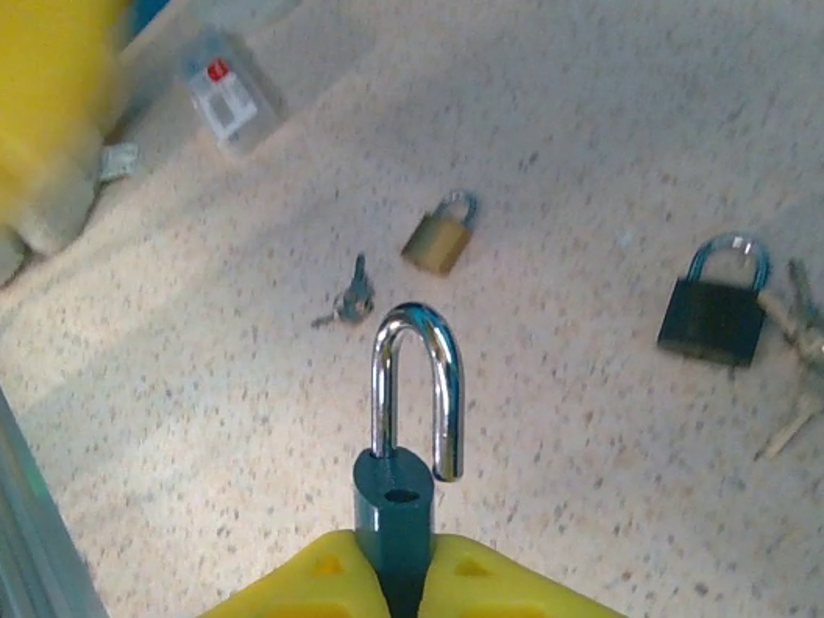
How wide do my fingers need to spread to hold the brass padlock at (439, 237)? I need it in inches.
Maybe 1.0 in.
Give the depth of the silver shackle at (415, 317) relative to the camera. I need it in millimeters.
It's roughly 89 mm from the lens.
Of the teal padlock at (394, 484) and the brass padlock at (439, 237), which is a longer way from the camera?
The brass padlock sits farther back.
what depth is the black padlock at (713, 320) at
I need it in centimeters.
It's roughly 21.5 cm from the lens.
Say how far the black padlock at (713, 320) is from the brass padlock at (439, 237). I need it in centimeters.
They're about 12.2 cm apart.
